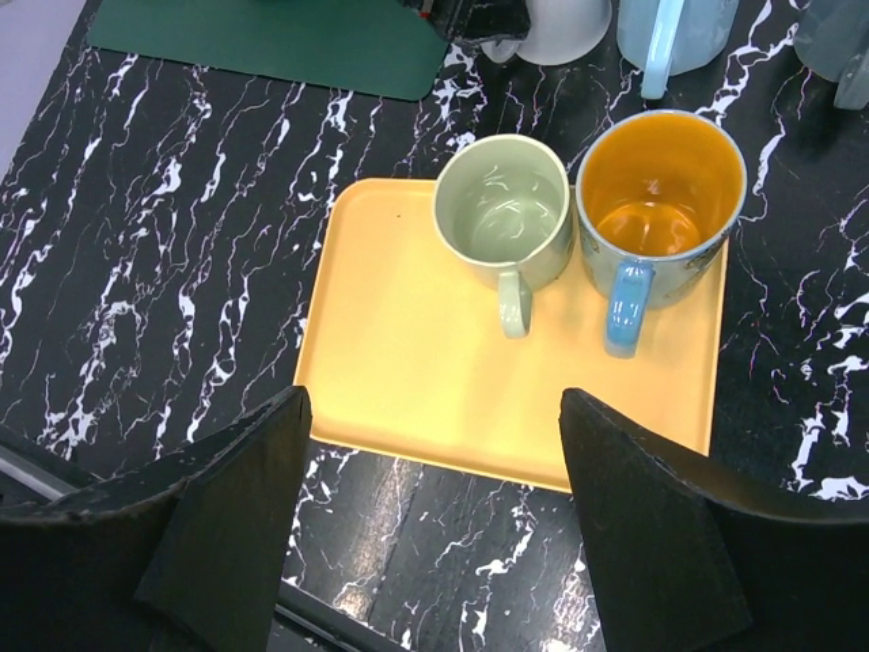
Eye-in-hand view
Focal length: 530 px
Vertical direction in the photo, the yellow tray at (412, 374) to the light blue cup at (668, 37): up.
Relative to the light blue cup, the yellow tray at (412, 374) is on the left in the image.
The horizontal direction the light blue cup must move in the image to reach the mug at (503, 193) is left.
